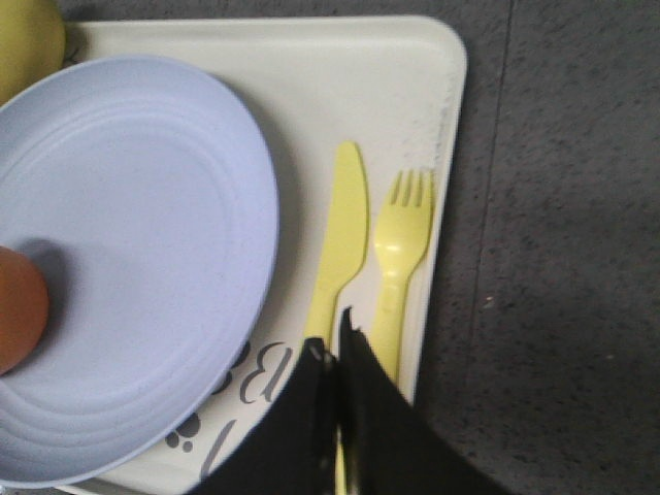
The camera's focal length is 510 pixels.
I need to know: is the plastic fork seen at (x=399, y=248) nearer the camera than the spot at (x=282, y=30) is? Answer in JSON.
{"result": true}
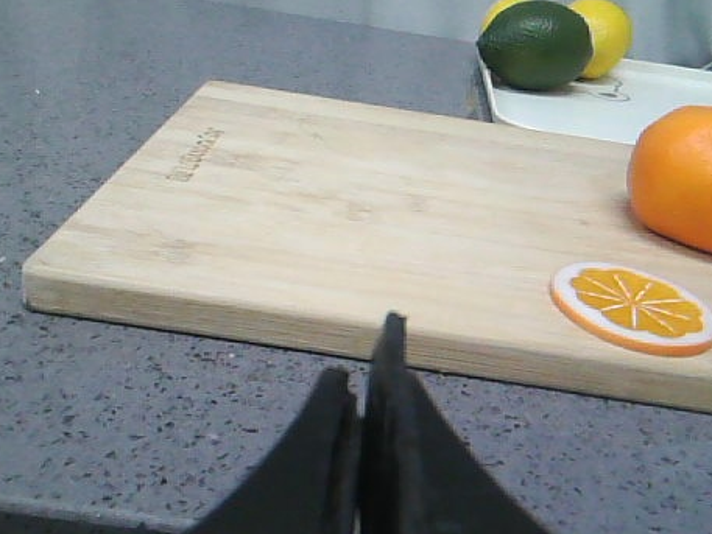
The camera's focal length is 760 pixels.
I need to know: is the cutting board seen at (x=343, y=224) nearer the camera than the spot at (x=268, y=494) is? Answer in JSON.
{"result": false}
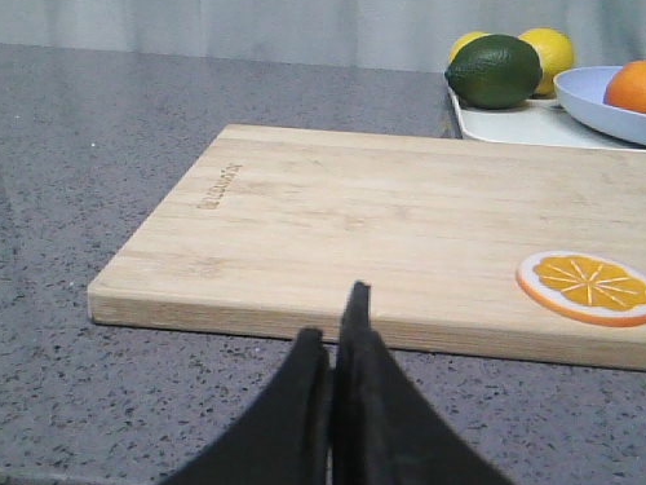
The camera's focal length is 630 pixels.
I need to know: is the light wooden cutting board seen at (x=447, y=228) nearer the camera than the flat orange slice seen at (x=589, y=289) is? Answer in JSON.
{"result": false}
